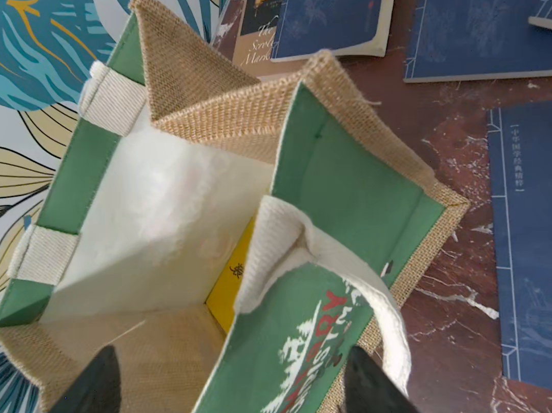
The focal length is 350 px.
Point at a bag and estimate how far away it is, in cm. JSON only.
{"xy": [139, 230], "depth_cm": 28.8}
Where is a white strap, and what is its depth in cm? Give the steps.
Pixel: (111, 100)
Endpoints: (96, 125), (123, 76)
Apparent size = sqrt((123 - 96)**2 + (125 - 76)**2) = 56 px
Physical size ~ 3.6 cm
Depth = focal length * physical size / apparent size = 350 * 3.6 / 56 = 22.5 cm
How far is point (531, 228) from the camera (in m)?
0.25
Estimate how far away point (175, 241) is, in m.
0.32
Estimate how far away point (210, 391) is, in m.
0.12
